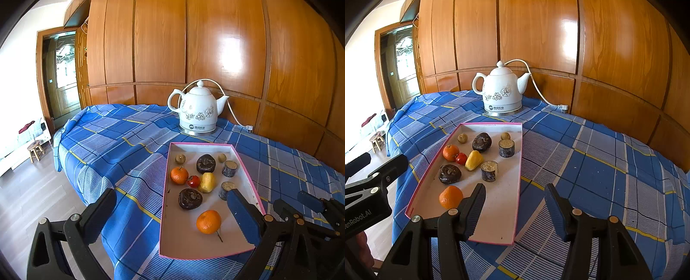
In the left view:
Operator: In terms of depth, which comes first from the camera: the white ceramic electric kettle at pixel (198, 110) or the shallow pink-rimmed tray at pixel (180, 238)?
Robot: Going with the shallow pink-rimmed tray.
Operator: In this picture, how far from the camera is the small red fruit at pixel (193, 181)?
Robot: 26.6 centimeters or so.
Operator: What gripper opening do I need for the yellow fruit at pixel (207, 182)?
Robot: Somewhere near 3.2 centimeters.
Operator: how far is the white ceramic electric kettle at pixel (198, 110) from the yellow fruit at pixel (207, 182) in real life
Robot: They're about 27.2 centimeters apart.
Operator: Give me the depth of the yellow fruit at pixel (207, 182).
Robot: Estimated at 25.4 centimeters.
